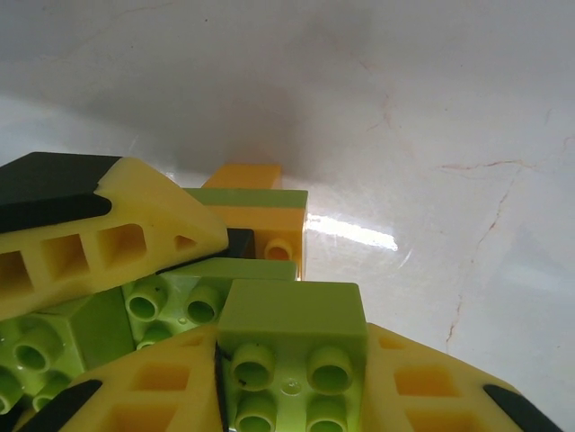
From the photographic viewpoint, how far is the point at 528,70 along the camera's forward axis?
151 mm

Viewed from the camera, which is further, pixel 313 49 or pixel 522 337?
pixel 522 337

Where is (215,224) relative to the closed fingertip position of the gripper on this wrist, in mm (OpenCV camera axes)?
(-21, -31, 6)

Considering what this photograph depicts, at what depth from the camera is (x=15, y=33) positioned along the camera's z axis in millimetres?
173

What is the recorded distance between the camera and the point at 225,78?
16.9cm

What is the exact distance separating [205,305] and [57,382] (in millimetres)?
40

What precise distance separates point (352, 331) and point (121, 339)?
0.065 meters

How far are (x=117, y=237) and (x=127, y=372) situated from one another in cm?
3.5

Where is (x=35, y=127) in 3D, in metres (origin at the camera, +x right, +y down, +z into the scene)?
(-0.139, -0.049, 0.194)

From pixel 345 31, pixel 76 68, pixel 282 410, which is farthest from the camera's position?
pixel 76 68

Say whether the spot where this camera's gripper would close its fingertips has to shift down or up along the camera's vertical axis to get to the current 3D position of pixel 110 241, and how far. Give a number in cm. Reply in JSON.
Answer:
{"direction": "up", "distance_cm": 2.7}

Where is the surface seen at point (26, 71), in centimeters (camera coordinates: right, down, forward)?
(-13.4, -7.5, 18.1)

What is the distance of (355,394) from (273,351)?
1.9 cm

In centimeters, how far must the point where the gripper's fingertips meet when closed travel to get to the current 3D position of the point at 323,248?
11.3

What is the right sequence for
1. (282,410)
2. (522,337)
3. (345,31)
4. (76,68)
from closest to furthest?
(282,410), (345,31), (76,68), (522,337)

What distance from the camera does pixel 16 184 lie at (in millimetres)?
82

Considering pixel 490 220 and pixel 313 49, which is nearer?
pixel 313 49

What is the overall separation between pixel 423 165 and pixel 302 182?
0.062 m

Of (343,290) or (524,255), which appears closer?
(343,290)

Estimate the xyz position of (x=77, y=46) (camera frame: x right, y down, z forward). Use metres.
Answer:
(-0.102, -0.083, 0.172)

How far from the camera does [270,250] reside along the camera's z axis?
4.38 inches

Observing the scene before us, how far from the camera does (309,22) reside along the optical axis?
154 millimetres

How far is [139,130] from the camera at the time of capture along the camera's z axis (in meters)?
0.187

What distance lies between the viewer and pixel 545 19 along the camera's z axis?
0.469 ft

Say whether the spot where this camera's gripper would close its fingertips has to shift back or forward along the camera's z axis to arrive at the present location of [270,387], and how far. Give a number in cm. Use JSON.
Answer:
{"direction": "back", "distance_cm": 1.9}

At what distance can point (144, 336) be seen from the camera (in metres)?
0.099

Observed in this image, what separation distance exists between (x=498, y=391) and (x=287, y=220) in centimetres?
7.1
